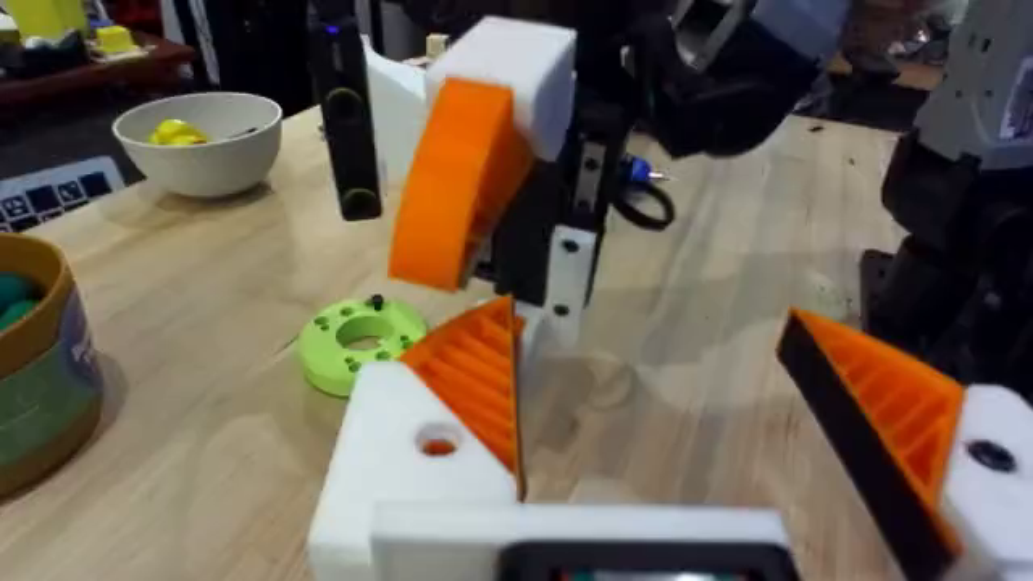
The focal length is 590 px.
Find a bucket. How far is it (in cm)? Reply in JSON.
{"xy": [33, 372], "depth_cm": 29.7}
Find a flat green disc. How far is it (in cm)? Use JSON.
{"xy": [363, 342], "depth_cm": 42.5}
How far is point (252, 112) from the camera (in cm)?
63.7
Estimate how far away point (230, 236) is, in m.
0.54
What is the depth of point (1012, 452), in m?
0.14
